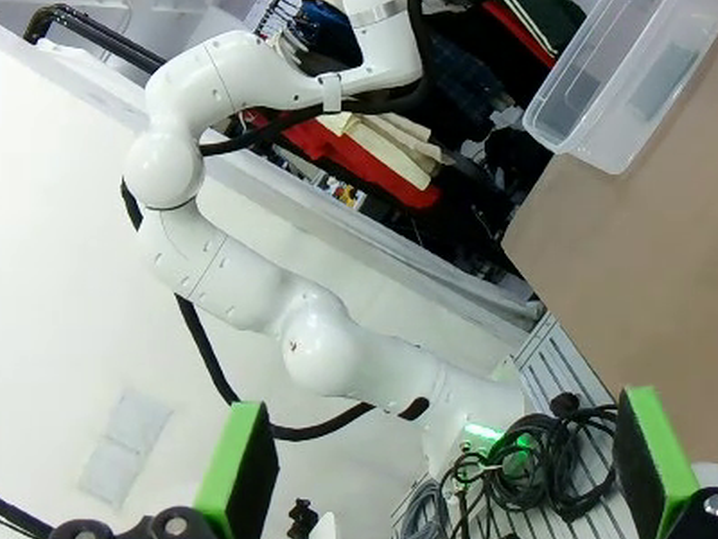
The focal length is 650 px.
From where the picture was taken, point (323,232) is about 2.1 metres away.
Point (96,250) appears at a camera distance of 2.0 metres.
The estimated depth of point (492,78) from the camera is 1.9 metres.
The direct distance between point (273,358) and point (492,78) works out to 1.1 metres.
Comparing point (175,198) and point (49,128), the smaller distance from the camera belongs to point (175,198).
The camera depth at point (306,6) is 1.9 metres.
